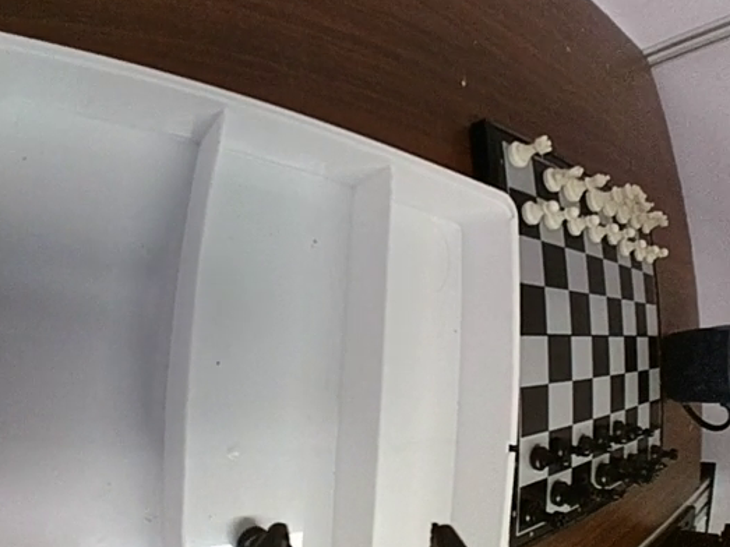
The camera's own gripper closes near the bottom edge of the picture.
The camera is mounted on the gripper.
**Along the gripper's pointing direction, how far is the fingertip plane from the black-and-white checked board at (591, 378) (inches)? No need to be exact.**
8 inches

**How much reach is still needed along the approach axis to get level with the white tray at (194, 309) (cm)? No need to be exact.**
10 centimeters

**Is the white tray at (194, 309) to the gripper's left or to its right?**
left

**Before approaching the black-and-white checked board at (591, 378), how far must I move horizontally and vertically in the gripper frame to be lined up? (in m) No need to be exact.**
right: 0.17 meters, down: 0.10 meters

